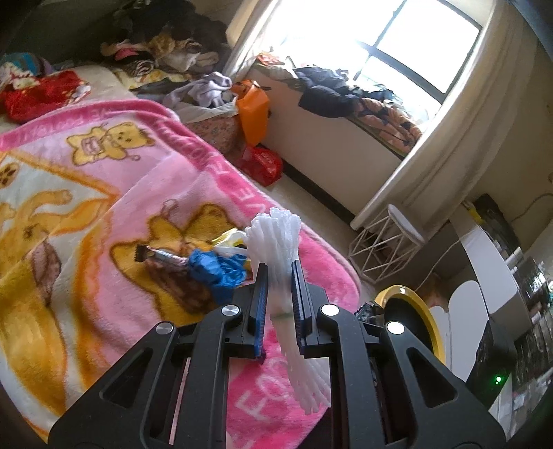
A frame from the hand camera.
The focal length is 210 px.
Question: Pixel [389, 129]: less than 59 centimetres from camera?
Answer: no

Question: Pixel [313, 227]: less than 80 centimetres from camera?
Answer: no

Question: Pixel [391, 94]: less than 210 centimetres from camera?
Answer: yes

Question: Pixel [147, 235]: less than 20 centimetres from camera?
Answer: no

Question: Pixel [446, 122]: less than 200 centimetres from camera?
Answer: yes

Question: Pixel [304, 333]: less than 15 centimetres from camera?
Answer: yes

